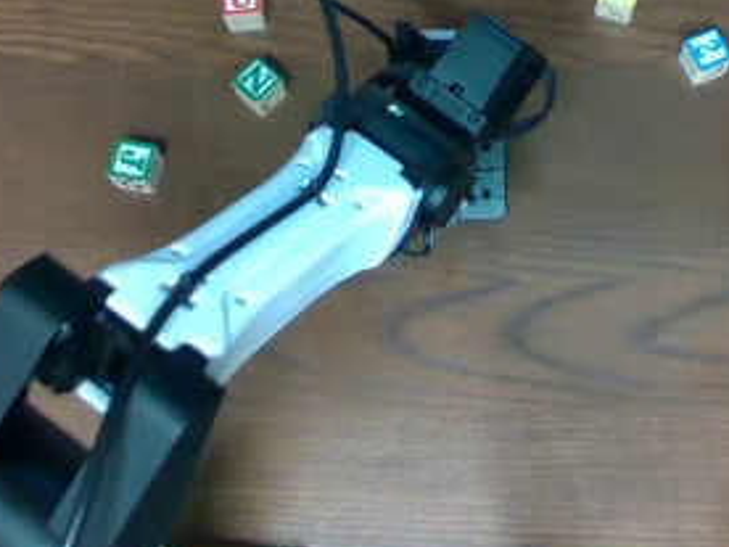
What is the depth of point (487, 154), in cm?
79.6
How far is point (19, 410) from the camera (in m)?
0.475
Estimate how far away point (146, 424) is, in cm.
43.0
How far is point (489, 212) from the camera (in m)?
0.795
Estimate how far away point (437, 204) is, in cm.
62.1
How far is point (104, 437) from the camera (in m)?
0.434
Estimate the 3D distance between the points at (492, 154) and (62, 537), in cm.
41.2
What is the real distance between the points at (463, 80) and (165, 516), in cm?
29.4
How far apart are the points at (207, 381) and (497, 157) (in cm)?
37.9
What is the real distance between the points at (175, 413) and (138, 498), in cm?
3.3
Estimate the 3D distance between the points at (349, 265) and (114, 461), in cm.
17.0
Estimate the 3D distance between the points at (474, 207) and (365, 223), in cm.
23.9
